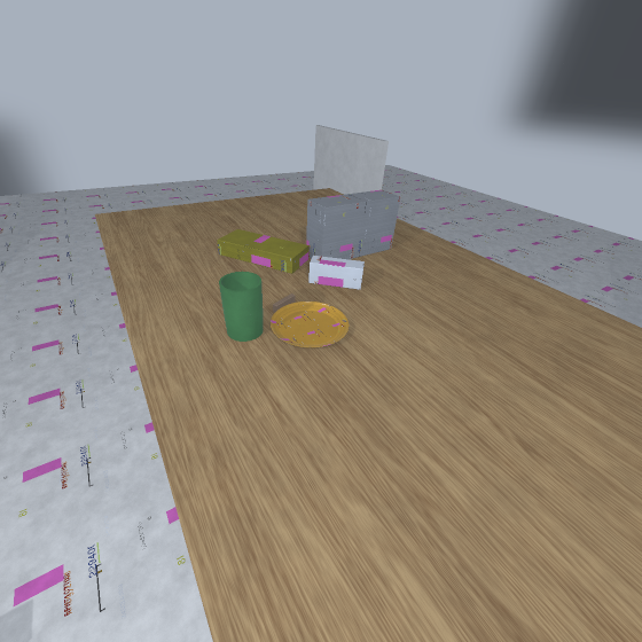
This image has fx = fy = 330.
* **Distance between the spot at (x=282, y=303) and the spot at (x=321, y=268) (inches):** 5.2 inches
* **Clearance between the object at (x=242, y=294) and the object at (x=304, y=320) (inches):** 0.5 inches
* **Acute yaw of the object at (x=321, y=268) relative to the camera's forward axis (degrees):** 82 degrees
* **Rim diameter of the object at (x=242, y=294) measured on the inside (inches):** 2.3 inches
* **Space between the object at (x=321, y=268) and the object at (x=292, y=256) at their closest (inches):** 1.6 inches
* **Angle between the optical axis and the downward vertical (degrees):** 54 degrees
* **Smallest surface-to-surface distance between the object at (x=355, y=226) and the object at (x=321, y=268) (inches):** 2.0 inches
